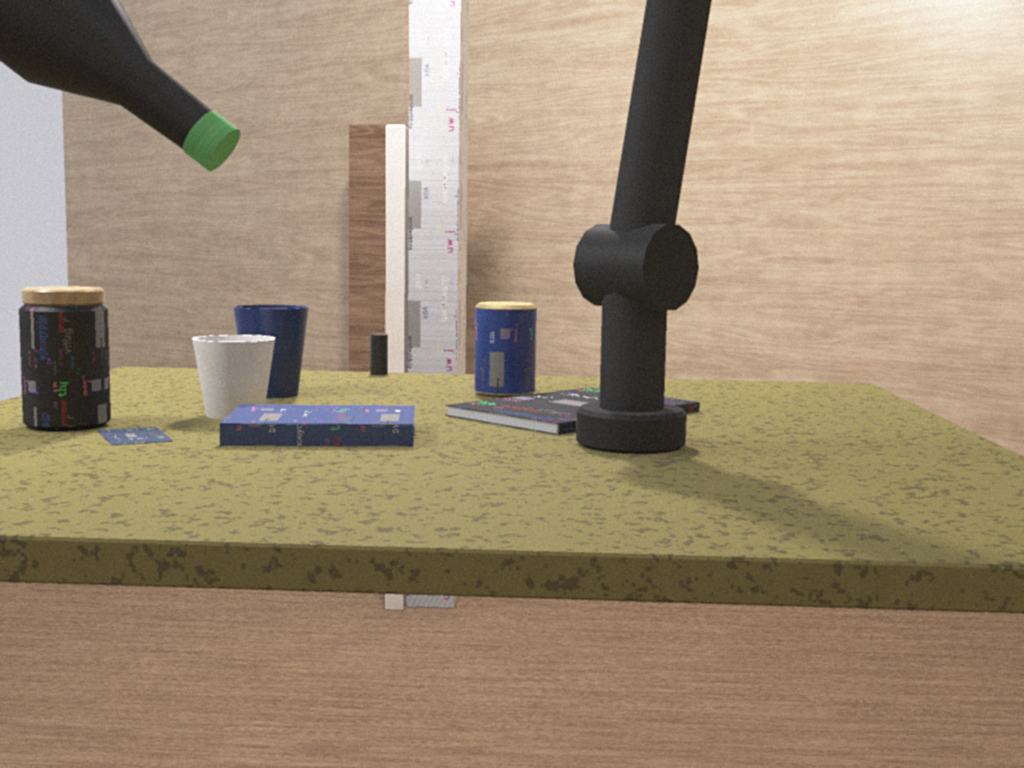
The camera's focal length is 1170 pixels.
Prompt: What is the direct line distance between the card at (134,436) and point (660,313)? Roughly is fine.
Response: Just about 0.5 metres.

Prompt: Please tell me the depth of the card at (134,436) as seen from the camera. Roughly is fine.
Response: Roughly 1.1 metres.

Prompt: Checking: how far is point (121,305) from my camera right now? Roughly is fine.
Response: 5.6 metres, roughly.

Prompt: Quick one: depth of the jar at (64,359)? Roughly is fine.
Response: Around 1.1 metres.

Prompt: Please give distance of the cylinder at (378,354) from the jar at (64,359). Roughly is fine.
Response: About 0.5 metres, straight-line.

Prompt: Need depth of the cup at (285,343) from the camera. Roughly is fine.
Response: That's 1.3 metres.

